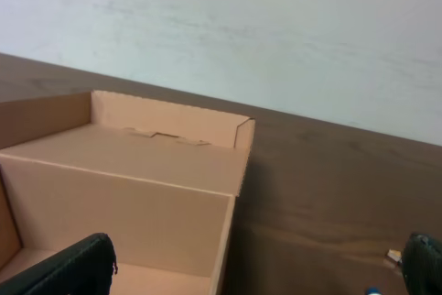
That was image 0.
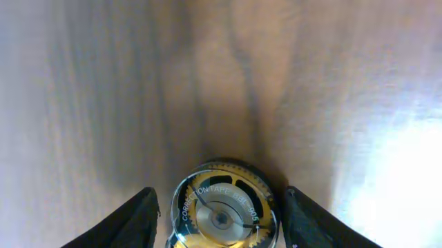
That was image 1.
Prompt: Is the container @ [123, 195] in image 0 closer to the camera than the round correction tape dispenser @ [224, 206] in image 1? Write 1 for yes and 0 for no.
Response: 0

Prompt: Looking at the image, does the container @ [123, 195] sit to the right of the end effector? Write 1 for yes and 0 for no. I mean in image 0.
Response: 0

